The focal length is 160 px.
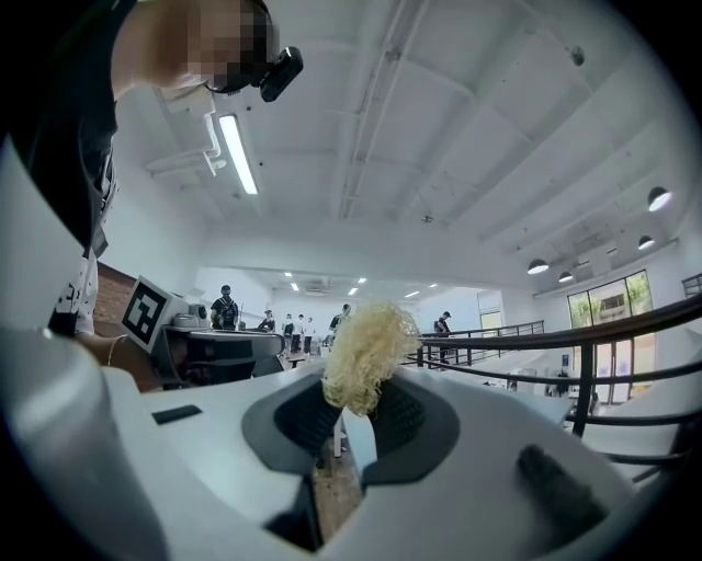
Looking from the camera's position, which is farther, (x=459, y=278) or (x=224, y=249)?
(x=459, y=278)

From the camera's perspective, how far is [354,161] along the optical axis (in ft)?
7.241

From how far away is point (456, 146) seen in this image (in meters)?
1.991

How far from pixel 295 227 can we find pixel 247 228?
1.085 meters

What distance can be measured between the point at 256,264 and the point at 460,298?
6232 mm

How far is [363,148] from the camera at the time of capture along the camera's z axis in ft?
6.968

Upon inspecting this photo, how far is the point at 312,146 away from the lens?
2.033 m

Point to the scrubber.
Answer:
[368, 344]

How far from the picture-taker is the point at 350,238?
3.572 meters

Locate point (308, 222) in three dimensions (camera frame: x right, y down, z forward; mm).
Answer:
(-988, -1299, 3447)

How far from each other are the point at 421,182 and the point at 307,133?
2.105 metres

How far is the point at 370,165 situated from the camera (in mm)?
2495

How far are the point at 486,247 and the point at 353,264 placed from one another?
4376 millimetres

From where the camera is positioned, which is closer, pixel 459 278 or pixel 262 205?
pixel 262 205

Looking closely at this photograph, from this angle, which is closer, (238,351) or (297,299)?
(238,351)

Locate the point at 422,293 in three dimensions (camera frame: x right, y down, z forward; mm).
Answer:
(2319, 365, 5358)

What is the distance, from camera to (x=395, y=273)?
11.998 feet

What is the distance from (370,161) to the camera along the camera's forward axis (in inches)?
94.99
